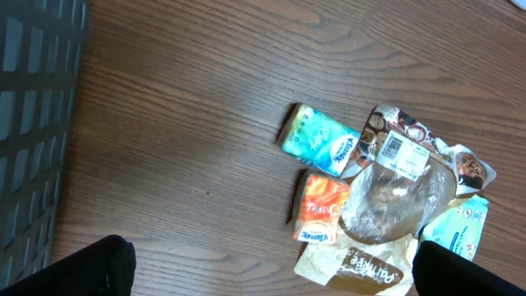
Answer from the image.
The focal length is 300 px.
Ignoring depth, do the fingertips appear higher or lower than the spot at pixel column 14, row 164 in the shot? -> Lower
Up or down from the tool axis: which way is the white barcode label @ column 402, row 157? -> Down
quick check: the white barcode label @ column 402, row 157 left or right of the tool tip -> Right
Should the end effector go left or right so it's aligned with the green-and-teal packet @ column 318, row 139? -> Right
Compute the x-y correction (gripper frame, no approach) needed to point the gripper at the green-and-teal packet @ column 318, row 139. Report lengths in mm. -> Right: 48 millimeters, then down: 54 millimeters
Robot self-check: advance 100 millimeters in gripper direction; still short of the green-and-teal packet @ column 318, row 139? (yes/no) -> Yes
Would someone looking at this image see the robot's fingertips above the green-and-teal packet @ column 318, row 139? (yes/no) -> No
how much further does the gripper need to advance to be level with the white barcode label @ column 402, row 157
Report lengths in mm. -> 218 millimeters
